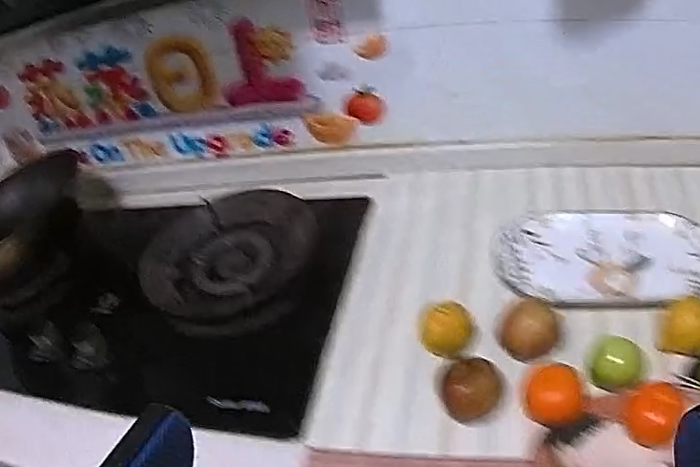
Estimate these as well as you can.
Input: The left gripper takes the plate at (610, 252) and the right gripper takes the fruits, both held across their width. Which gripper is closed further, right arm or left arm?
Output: right arm
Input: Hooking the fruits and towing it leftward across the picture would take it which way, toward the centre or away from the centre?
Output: toward the centre
